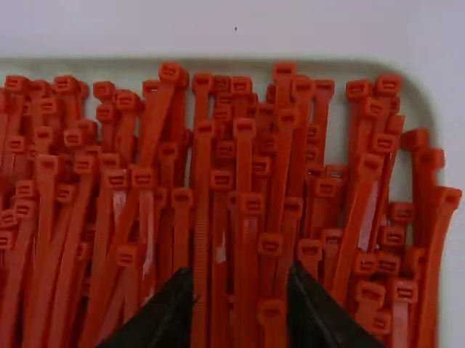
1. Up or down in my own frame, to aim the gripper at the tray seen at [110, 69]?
Move up.
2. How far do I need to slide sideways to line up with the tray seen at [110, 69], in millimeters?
Roughly 65 mm to the left.
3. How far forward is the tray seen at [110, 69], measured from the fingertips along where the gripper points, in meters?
Still 0.080 m.
